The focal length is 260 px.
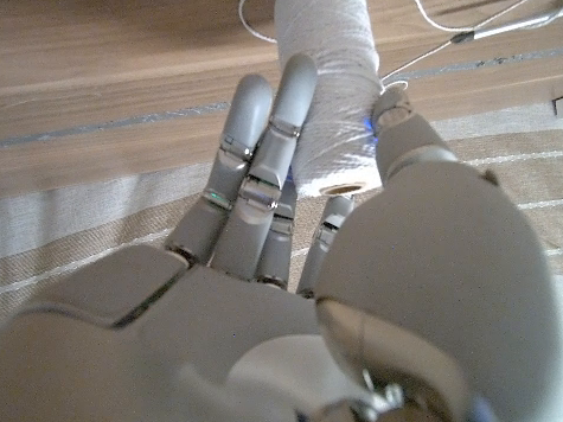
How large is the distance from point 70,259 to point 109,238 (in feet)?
0.255

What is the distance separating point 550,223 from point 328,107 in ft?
2.511

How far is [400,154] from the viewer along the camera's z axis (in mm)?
84

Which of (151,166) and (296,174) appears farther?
(151,166)

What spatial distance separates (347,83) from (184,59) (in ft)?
0.460

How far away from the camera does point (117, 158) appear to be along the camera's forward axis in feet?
1.296

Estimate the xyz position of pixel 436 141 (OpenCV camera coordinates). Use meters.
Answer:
(0.048, -0.020, 0.081)

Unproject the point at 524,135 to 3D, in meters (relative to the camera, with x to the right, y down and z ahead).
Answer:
(0.563, -0.160, 0.598)

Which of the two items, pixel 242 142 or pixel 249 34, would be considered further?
pixel 249 34

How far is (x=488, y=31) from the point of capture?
0.228 metres

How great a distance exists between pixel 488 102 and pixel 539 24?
12.65 inches

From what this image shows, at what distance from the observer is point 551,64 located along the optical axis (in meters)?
0.367

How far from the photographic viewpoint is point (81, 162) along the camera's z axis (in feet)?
1.247

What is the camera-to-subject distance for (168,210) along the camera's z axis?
521 millimetres

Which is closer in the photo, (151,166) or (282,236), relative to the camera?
(282,236)

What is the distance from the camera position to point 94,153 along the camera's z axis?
1.165ft

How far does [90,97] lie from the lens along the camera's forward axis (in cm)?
22.2
